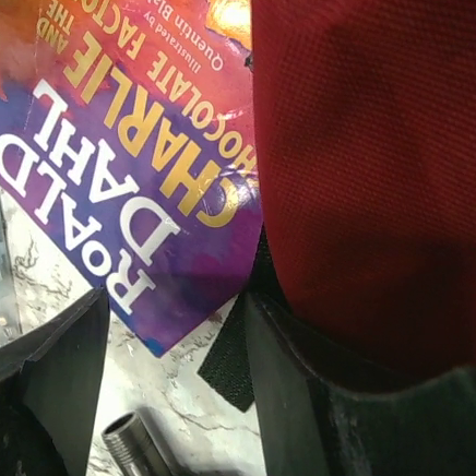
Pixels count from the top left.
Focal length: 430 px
The gap from the gripper tips to the red cloth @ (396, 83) is around 99 mm.
